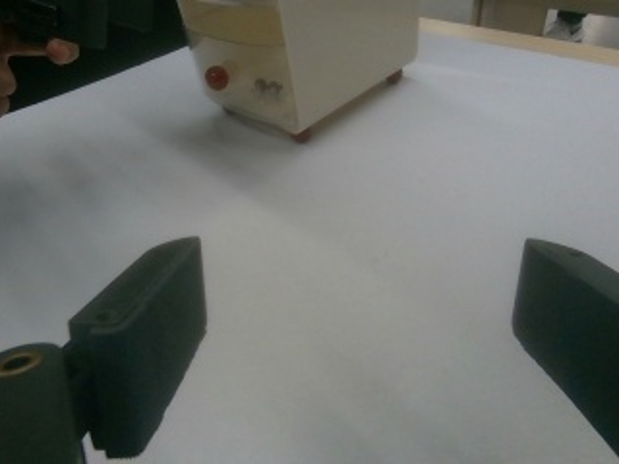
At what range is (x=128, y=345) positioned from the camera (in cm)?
6.6

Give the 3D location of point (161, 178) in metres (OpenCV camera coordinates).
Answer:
(-0.112, -0.041, 0.322)

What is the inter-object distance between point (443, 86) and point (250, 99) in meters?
0.17

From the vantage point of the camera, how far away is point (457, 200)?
10.19 inches

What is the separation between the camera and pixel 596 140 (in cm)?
28.4

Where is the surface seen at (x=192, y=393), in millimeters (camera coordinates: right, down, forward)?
(-52, 72, 188)

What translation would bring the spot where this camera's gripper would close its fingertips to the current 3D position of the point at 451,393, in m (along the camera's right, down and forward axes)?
(0.047, 0.060, 0.060)

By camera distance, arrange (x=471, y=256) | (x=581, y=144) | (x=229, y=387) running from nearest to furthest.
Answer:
(x=229, y=387) → (x=471, y=256) → (x=581, y=144)

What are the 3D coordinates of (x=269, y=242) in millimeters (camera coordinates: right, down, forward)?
(-24, 6, 254)

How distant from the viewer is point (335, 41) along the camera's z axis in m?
0.30

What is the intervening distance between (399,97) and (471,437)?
0.29m

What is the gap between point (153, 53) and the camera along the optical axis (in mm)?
541

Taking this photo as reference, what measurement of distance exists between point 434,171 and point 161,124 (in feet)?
0.82

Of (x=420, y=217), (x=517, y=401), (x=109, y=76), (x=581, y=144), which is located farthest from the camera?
(x=109, y=76)

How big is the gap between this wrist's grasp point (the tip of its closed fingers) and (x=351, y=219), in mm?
149

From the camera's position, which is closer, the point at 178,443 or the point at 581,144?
the point at 178,443

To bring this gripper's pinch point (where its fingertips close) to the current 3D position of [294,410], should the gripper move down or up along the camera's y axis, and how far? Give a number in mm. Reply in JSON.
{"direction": "down", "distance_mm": 69}

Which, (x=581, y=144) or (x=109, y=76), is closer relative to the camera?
(x=581, y=144)

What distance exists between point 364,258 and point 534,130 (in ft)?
0.58

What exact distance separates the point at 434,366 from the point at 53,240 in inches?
9.97

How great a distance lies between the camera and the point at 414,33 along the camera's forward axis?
0.36m

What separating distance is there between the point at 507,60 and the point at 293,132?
0.23 m

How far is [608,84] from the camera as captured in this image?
0.34 meters

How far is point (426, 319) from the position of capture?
0.20 meters

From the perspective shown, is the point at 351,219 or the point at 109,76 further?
the point at 109,76

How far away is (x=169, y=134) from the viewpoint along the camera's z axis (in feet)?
1.22

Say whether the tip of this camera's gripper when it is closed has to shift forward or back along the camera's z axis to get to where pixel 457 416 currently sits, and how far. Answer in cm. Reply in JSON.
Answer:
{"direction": "forward", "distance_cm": 5.3}
